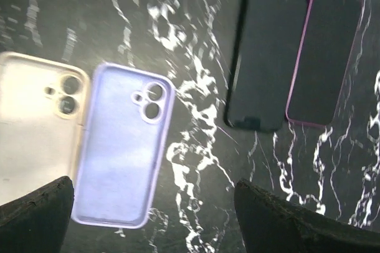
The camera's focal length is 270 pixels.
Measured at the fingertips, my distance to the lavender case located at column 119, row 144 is 0.117 metres.
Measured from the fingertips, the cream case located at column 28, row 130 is 0.145 metres away.
